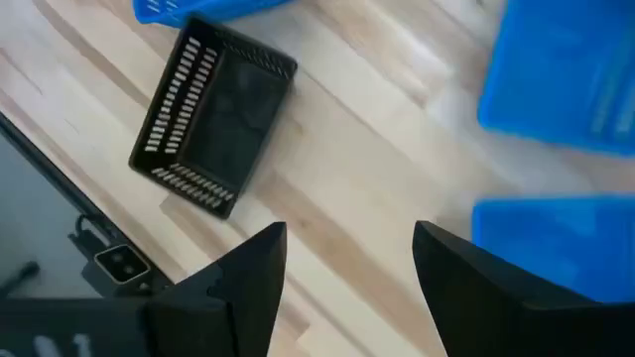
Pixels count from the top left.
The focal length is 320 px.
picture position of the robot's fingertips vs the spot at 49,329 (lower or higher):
Higher.
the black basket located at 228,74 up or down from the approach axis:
Up.
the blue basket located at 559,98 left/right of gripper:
Right.
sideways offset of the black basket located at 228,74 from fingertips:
108 millimetres left.
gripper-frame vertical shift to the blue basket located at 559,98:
24 millimetres up.
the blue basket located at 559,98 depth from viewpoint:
279 millimetres.
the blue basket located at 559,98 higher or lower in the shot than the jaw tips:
Higher.
